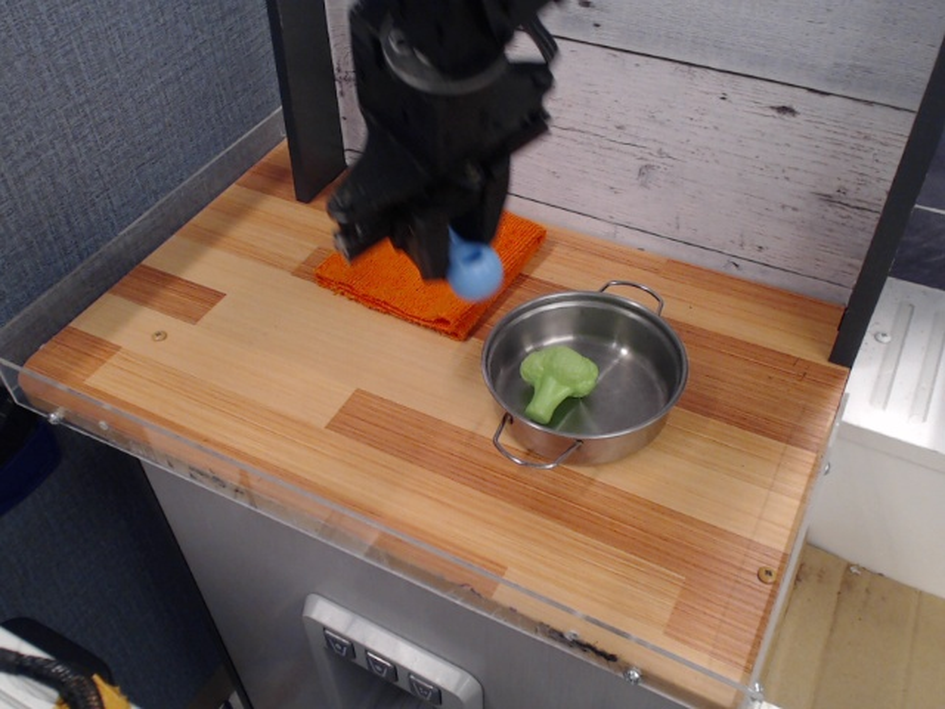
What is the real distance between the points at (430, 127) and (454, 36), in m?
0.040
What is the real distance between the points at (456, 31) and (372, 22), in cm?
4.2
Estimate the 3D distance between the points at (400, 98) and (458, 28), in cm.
4.6
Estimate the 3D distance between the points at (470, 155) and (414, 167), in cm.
2.1
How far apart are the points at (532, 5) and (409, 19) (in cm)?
3.7
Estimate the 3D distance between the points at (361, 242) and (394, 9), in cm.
8.5
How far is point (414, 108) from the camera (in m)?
0.300
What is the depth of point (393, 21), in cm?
27.9
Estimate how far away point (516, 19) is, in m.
0.269
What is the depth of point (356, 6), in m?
0.299
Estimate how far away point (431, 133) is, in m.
0.301
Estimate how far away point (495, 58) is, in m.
0.282
